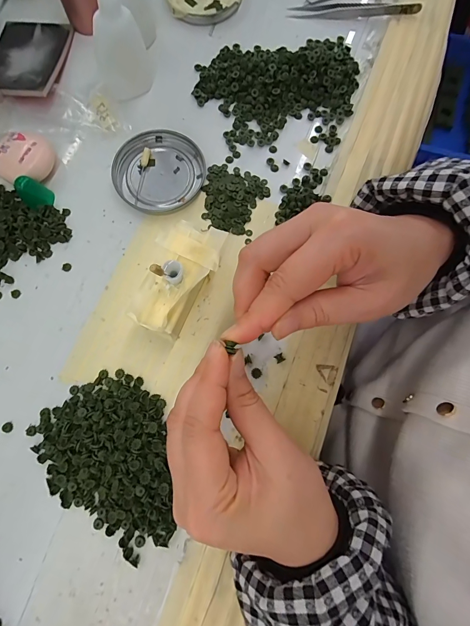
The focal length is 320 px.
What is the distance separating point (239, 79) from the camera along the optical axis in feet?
0.955

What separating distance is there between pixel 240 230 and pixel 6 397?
0.738 feet

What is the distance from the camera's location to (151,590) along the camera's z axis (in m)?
0.222

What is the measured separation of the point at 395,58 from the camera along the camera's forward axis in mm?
316

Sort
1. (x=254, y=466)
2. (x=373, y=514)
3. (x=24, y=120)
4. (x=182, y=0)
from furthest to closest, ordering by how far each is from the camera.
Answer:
(x=182, y=0) > (x=24, y=120) > (x=373, y=514) > (x=254, y=466)

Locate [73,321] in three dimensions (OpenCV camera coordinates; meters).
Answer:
(-0.131, 0.005, 0.253)

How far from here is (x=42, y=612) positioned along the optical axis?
0.217 metres

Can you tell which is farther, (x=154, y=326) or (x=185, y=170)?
(x=185, y=170)

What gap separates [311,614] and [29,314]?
0.861 ft

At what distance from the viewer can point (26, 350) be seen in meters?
0.248

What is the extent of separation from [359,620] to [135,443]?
155mm

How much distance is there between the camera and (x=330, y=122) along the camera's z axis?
0.298 metres

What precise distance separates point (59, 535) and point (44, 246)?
0.215 metres

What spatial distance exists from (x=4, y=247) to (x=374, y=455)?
362mm

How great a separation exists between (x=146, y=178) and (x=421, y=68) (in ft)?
0.968

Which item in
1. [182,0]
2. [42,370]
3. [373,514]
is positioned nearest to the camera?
[373,514]

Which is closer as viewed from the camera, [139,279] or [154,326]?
[154,326]

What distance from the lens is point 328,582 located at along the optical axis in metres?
0.165

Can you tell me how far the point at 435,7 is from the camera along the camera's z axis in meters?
0.333

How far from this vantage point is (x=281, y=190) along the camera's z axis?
0.925 ft

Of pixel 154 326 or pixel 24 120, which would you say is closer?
pixel 154 326

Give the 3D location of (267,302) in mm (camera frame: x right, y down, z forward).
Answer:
(16, -6, 168)

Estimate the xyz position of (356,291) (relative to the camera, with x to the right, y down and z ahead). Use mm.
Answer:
(64, -13, 177)
